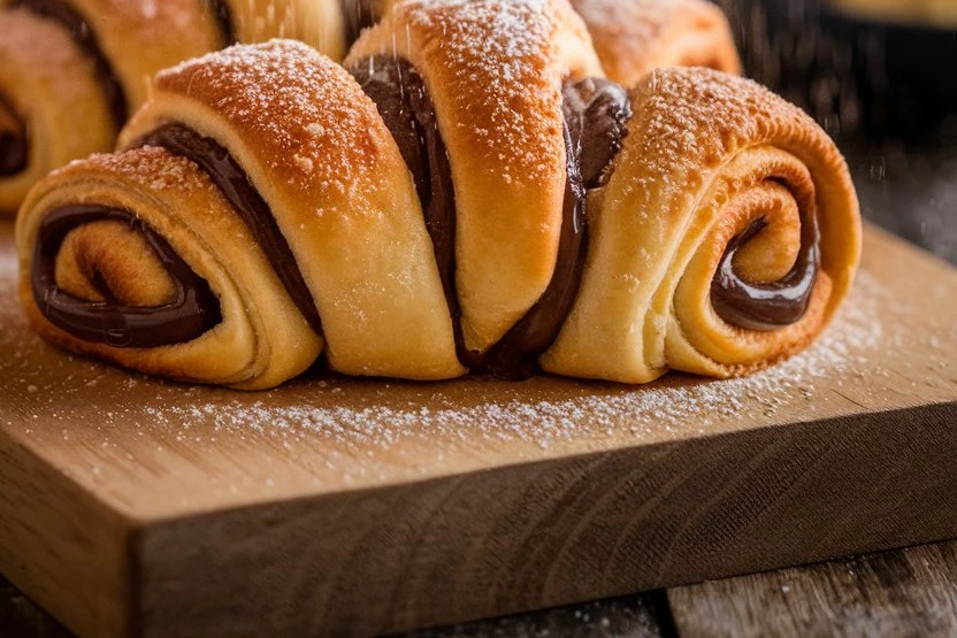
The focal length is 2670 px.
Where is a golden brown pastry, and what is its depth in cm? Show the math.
Position in the image: (442, 214)
Edge pixels: (17, 227), (854, 202)
Apparent size = sqrt((854 - 17)**2 + (227 - 202)**2) = 837 px
True size ~ 12.5 cm
Distance from the camera = focal length * true size / apparent size = 2670 * 12.5 / 837 = 39.9 cm
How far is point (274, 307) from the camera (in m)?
0.394
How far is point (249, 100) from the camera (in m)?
0.400
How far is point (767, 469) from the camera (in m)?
0.386
